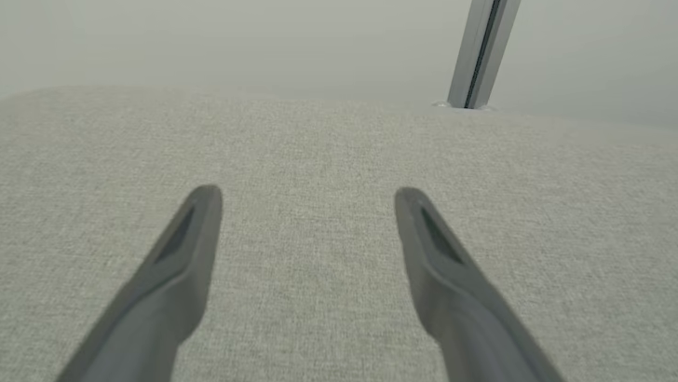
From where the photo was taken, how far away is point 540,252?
0.257 m

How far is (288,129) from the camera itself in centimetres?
36.2

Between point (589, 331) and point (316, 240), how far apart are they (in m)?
0.138

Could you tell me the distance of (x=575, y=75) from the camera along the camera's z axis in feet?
2.285

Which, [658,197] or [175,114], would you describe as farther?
[175,114]

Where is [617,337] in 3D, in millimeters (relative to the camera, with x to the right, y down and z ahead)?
(128, 67, 216)

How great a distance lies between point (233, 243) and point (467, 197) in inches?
5.86

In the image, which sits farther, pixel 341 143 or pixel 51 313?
pixel 341 143

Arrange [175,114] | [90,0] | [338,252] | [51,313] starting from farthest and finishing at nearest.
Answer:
[90,0] > [175,114] > [338,252] > [51,313]

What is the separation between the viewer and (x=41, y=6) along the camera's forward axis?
25.67 inches

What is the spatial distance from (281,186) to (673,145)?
329 mm

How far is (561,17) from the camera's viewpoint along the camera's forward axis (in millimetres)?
647

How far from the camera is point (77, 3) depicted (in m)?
0.647

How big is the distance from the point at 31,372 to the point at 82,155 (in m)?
0.171

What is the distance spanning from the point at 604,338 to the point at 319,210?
155 mm

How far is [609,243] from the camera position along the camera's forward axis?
0.268 m

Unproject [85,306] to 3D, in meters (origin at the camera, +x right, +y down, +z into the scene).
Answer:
(-0.116, 0.052, 0.206)

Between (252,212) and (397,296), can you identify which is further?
(252,212)

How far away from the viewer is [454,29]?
658mm

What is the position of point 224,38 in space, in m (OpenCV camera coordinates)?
(-0.172, -0.229, 0.673)

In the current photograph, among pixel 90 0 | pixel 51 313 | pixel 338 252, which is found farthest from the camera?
pixel 90 0

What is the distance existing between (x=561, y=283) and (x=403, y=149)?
0.146 meters

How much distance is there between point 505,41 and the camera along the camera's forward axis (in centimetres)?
67.3
